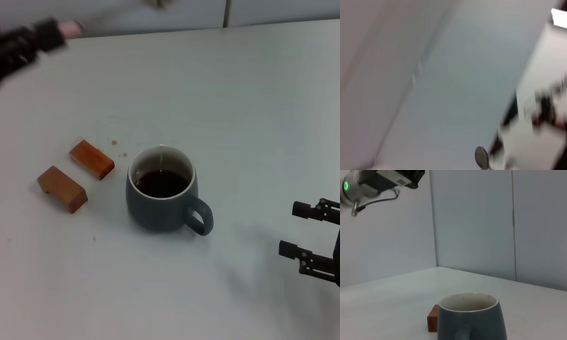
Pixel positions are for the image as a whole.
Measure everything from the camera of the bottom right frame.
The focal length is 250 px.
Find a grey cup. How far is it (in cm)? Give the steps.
Pixel: (472, 329)
Edge pixels: (437, 327), (505, 327)
Apparent span = 505 − 437 = 68 px
Real span ≈ 8.6 cm
Depth = focal length × real span / apparent span = 250 × 8.6 / 68 = 31.6 cm
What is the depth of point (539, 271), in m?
0.70
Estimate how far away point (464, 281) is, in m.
0.80
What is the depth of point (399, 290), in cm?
75.8
